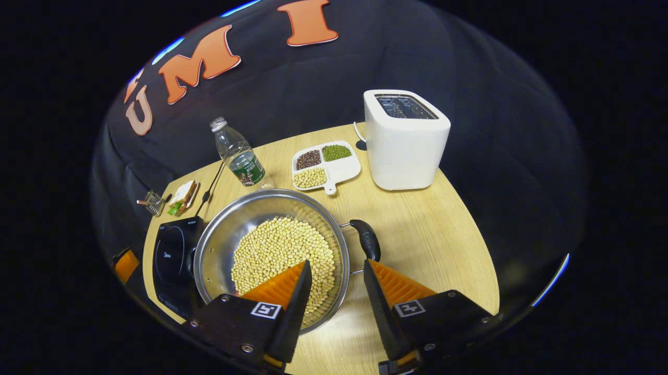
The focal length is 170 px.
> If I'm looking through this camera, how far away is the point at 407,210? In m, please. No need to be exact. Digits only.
0.28
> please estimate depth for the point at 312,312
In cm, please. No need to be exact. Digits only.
16
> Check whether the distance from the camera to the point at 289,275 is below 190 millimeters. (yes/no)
Yes
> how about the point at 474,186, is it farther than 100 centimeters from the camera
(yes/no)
No
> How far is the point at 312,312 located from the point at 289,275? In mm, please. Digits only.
115
